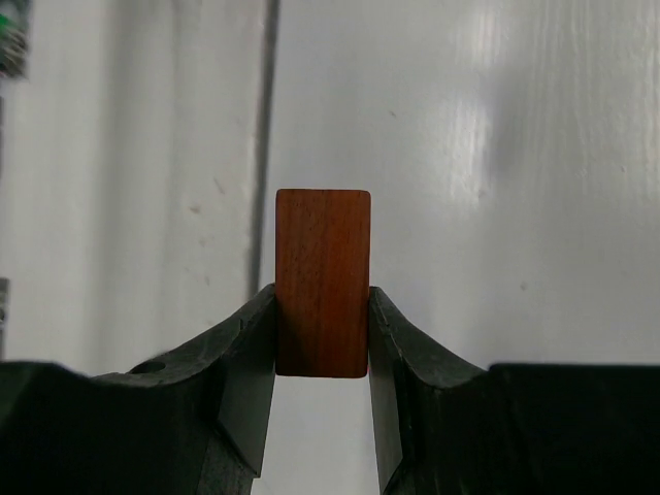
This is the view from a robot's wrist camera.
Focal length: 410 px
What is the depth value of the point at column 141, row 74?
Options: 0.25m | 0.44m
Answer:
0.44m
Where along the depth axis is the point at column 588, row 310, counting from the camera?
Options: 0.64m | 0.20m | 0.36m
Answer:
0.20m
So how far away from us is the point at column 508, row 124 in this picture?
Options: 0.93m | 0.46m | 0.23m
Answer:
0.23m
What distance is the point at column 567, row 40 from the camera at?
Options: 0.03m | 0.05m | 0.11m | 0.21m
Answer:
0.21m
Camera-to-point at column 164, row 191 range?
Options: 0.40m | 0.95m | 0.62m
Answer:
0.40m
Distance of the point at column 588, row 310 relative to the point at column 567, row 40?
Options: 0.57m | 0.07m | 0.14m | 0.28m
Answer:
0.14m
Looking at this photo, what's the depth of the point at column 109, row 31?
Options: 1.72m | 0.91m | 0.48m
Answer:
0.48m
